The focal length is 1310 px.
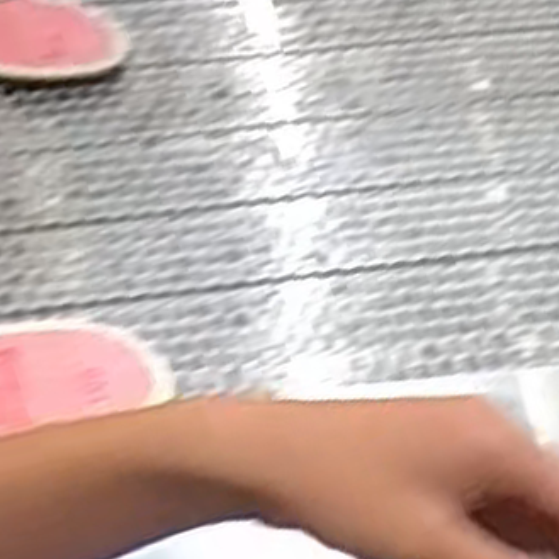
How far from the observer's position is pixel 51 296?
0.784 metres

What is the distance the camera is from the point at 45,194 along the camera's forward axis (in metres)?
0.841

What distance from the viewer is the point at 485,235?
820mm

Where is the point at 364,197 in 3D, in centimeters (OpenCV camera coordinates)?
(5.5, -5.3, 84.7)

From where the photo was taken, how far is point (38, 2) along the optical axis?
3.082 feet

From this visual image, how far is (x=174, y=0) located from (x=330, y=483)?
1.983ft

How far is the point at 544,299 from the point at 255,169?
212 mm

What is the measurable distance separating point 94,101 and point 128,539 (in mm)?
481

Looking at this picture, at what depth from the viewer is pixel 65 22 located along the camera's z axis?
930mm

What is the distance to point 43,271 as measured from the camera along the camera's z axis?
0.789 metres

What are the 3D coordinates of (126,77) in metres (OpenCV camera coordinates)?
(-0.103, -0.138, 0.906)

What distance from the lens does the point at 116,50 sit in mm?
920

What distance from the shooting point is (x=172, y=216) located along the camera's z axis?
83.0 centimetres

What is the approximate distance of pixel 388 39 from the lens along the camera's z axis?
0.935 metres

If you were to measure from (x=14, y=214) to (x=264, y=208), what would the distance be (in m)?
0.154

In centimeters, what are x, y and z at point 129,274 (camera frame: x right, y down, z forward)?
(-8.8, -0.3, 79.2)
